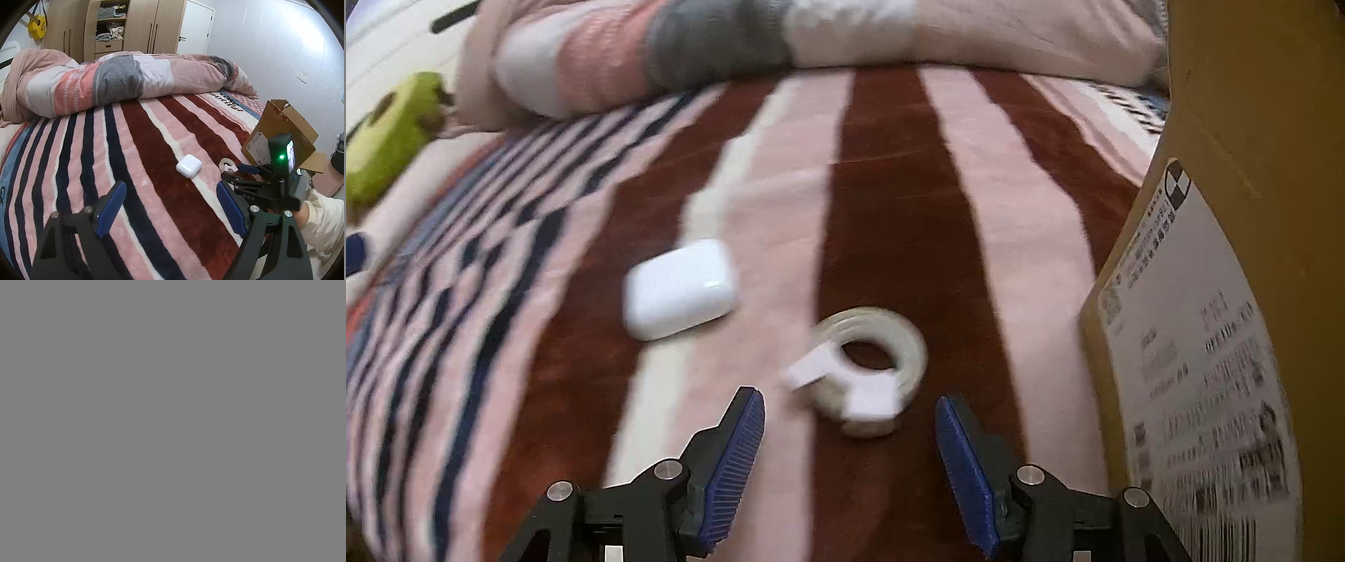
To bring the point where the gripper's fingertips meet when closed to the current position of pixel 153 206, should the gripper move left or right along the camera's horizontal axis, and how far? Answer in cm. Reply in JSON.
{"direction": "left", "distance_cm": 3.1}

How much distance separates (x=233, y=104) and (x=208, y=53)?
2610 millimetres

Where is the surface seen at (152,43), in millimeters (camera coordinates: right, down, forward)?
(-285, -1535, 1524)

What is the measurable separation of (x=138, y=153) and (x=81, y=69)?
1.439 feet

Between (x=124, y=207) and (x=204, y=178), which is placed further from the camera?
(x=204, y=178)

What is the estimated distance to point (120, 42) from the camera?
1340 millimetres

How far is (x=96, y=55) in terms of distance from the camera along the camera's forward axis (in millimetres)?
1315

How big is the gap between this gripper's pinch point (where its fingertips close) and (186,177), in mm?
135

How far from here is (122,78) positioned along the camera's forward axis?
396mm

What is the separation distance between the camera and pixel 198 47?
229.9 centimetres

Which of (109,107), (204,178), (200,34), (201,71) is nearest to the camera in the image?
(204,178)

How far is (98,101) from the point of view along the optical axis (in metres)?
0.40

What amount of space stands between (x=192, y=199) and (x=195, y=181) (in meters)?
0.04

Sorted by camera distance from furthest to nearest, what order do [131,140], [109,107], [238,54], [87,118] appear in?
[238,54], [109,107], [87,118], [131,140]

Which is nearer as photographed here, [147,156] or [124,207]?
[124,207]

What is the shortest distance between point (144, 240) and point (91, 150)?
0.23m

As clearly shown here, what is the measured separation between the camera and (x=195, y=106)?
510 mm

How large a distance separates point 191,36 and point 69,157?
302.0 cm

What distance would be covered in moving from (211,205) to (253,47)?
8.044ft

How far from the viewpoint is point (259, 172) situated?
0.24 metres

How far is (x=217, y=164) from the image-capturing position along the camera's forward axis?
0.29 metres

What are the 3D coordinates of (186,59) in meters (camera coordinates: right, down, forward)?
(0.099, -0.563, 0.722)

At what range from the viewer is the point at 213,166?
0.951ft

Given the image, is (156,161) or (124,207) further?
(156,161)

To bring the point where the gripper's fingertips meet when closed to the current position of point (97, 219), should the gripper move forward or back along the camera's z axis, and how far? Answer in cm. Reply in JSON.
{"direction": "back", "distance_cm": 6.9}

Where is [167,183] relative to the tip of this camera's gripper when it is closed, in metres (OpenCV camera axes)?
(-0.008, 0.036, 0.113)

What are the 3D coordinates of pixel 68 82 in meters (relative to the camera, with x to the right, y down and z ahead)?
(-0.353, -0.214, 0.304)
